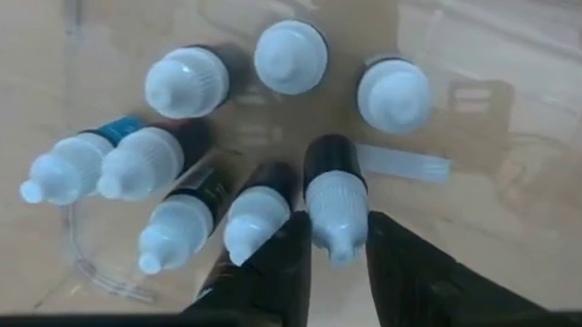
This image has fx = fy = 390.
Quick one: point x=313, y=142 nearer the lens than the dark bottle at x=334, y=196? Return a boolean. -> False
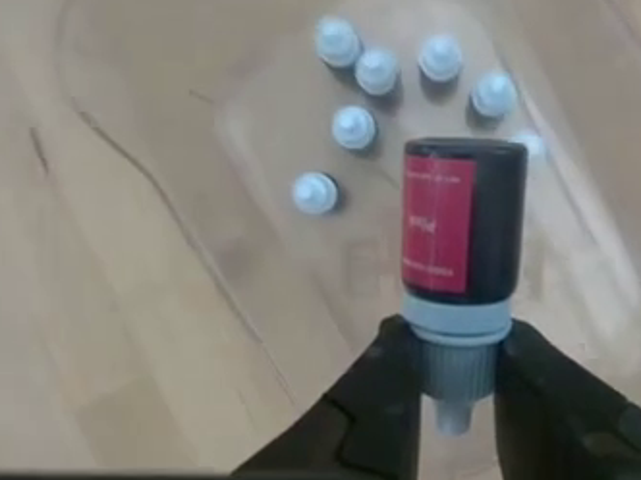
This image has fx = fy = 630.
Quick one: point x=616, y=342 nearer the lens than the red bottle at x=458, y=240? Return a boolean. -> False
